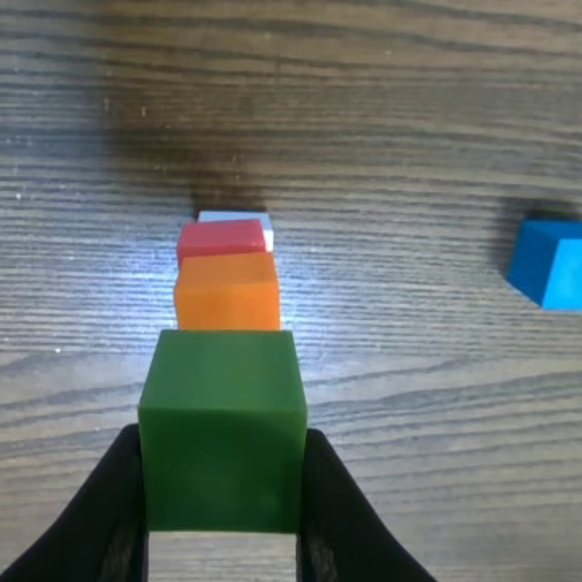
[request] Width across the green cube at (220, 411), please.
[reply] 0.026 metres
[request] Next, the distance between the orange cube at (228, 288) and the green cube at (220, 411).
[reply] 0.050 metres
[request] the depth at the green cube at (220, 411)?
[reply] 0.081 metres
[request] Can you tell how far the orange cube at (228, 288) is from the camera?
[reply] 0.126 metres
